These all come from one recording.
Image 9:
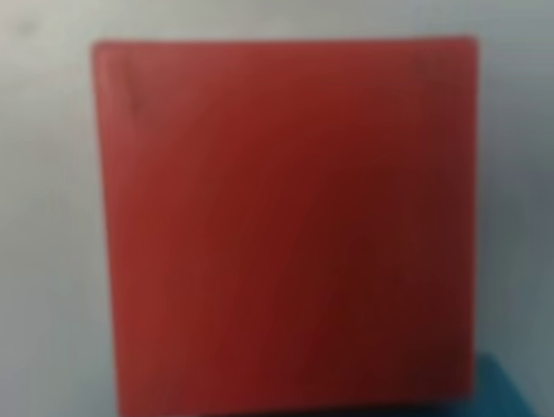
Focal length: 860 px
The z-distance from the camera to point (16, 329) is 12.9 centimeters.
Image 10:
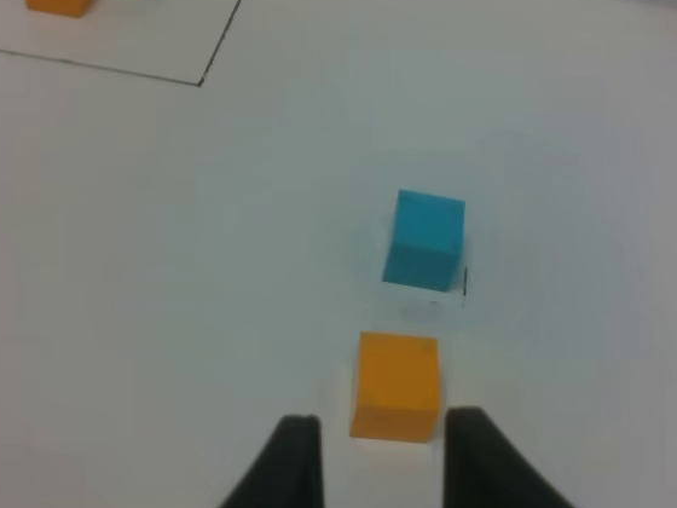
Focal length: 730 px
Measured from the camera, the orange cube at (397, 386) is 34.9 centimeters away.
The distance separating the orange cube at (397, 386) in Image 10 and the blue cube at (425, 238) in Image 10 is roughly 9.7 centimeters.
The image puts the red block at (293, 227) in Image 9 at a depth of 9.7 centimeters.
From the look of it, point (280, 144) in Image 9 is 9.5 centimeters from the camera.
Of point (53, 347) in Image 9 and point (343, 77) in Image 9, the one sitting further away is point (53, 347) in Image 9.
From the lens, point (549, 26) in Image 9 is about 13.4 centimeters away.
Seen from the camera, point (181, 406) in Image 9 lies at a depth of 9.8 centimeters.
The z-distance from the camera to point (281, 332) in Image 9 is 9.8 centimeters.
